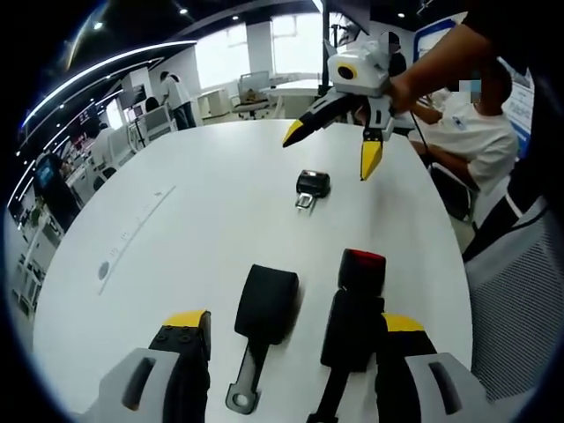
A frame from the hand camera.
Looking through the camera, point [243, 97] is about 201.8 cm away.
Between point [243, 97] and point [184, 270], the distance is 260.0 cm.
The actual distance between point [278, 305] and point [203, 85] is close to 532.3 cm.
